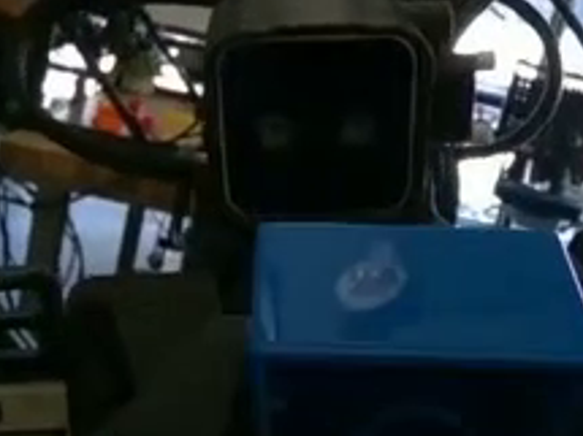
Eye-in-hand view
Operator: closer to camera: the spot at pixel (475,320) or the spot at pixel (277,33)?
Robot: the spot at pixel (475,320)
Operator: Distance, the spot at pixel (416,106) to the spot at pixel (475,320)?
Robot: approx. 118 mm
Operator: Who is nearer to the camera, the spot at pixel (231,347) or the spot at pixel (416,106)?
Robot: the spot at pixel (231,347)
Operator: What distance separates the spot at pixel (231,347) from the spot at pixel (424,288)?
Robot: approx. 25 mm
